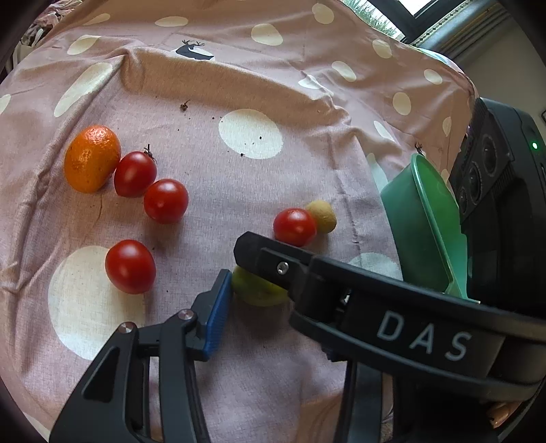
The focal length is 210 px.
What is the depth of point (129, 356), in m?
0.048
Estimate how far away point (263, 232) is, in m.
0.151
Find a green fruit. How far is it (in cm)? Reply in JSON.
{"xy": [251, 288], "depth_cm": 10.3}
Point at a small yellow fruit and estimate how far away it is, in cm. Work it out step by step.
Location: (321, 210)
Edge pixels: (314, 200), (331, 231)
Size in pixels = sqrt((331 - 314)**2 + (231 - 200)**2) = 35 px
Actual size ~ 2.7 cm
Depth = focal length * actual size / size in pixels = 210 * 2.7 / 35 = 16.2 cm
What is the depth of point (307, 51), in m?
0.321
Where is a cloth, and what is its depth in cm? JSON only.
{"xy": [325, 105], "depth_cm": 22.2}
